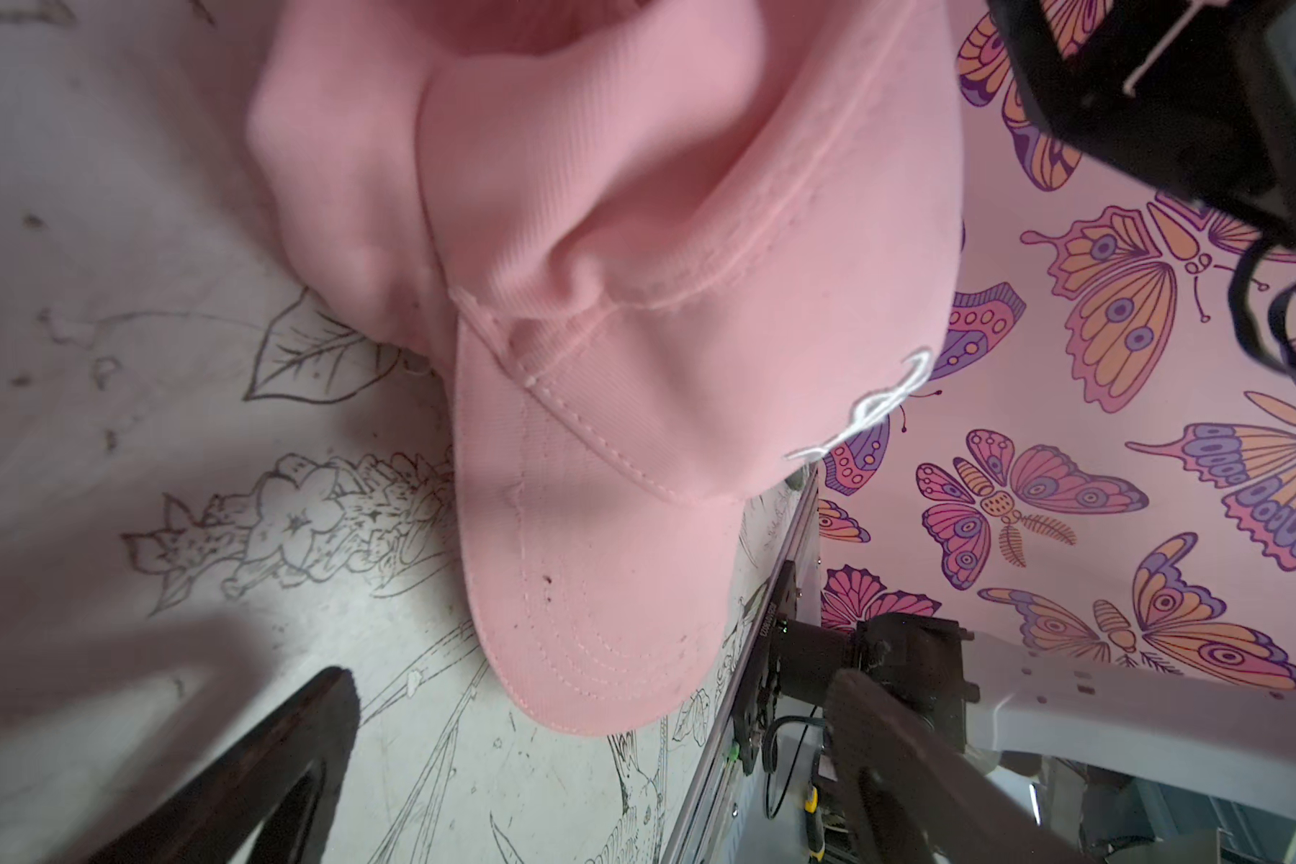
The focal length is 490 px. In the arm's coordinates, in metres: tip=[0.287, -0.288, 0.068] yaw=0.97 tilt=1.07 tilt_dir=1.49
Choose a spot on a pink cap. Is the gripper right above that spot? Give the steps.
Pink cap: at (639, 205)
Spot straight below the gripper: (407, 628)
Offset right in the image ≈ -0.015 m, after correcting for the viewing angle (in raw pixels, the point is right of the landing spot)
Offset up in the image ≈ 0.082 m
Image right, in the arm's axes = (cos(yaw), sin(yaw)) = (cos(0.97), sin(0.97)) = (0.565, 0.825)
Image up, in the arm's axes = (-sin(yaw), cos(yaw)) = (-0.825, 0.565)
Move = offset right × image right + offset up × image up = -0.015 × (0.565, 0.825) + 0.082 × (-0.825, 0.565) = (-0.076, 0.034) m
New position = tip + move = (0.287, -0.288) + (-0.076, 0.034) = (0.211, -0.254) m
Distance to move = √((-0.076)² + 0.034²) = 0.083 m
Lined up (within 0.02 m)? 0.083 ≥ 0.02, so no
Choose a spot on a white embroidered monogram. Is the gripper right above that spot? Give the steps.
White embroidered monogram: at (879, 403)
Spot straight below the gripper: (407, 628)
Offset right in the image ≈ 0.035 m
Offset up in the image ≈ 0.054 m
Image right, in the arm's axes = (cos(yaw), sin(yaw)) = (cos(0.97), sin(0.97)) = (0.565, 0.825)
Image up, in the arm's axes = (-sin(yaw), cos(yaw)) = (-0.825, 0.565)
Move = offset right × image right + offset up × image up = 0.035 × (0.565, 0.825) + 0.054 × (-0.825, 0.565) = (-0.025, 0.059) m
New position = tip + move = (0.287, -0.288) + (-0.025, 0.059) = (0.262, -0.229) m
Distance to move = √((-0.025)² + 0.059²) = 0.064 m
Lined up (within 0.02 m)? 0.064 ≥ 0.02, so no
